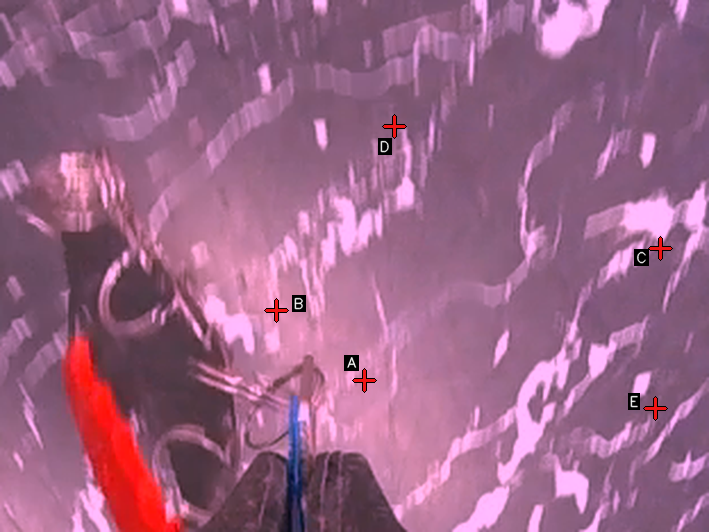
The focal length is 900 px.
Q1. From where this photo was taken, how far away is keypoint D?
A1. 33.2cm

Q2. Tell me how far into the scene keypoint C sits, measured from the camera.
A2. 35.0cm

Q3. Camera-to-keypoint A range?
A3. 32.6cm

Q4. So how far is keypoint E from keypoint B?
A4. 15.4cm

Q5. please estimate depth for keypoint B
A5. 32.1cm

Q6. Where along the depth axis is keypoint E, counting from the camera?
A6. 34.7cm

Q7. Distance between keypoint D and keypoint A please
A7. 9.3cm

